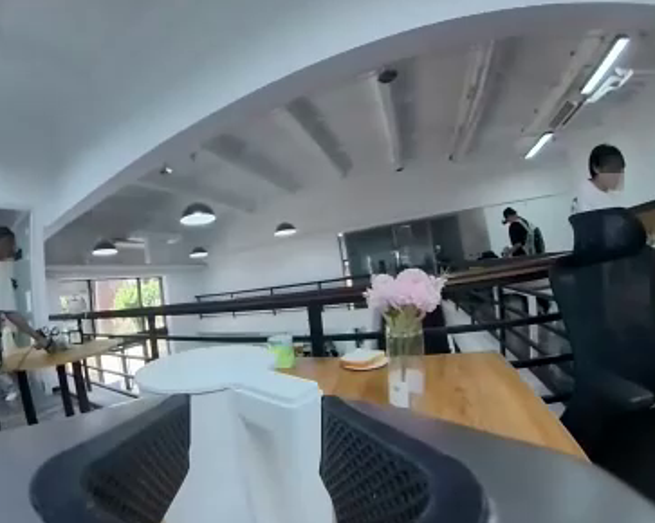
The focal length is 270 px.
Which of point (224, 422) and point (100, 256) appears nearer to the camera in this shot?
point (224, 422)

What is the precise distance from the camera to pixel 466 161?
244.06 inches

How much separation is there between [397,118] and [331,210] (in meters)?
2.956

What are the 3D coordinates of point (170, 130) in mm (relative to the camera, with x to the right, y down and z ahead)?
(-1048, -944, 1582)

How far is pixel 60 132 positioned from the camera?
2316 mm

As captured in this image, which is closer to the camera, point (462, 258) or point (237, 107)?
point (237, 107)

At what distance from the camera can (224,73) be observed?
4.835 ft

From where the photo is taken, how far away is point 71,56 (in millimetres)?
1616

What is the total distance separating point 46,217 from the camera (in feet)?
7.232

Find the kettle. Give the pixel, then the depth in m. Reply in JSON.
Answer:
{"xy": [242, 480], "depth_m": 0.170}

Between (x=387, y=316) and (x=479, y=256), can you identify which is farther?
(x=479, y=256)

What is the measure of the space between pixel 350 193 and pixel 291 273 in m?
2.554

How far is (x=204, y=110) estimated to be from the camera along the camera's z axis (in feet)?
4.911

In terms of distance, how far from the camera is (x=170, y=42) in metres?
1.666

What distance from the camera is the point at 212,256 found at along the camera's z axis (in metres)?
7.723

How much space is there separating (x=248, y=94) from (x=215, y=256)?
6990 millimetres

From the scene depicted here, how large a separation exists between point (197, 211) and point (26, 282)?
2.530 metres

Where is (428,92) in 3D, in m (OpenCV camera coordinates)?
(1.658, -2.525, 3.902)
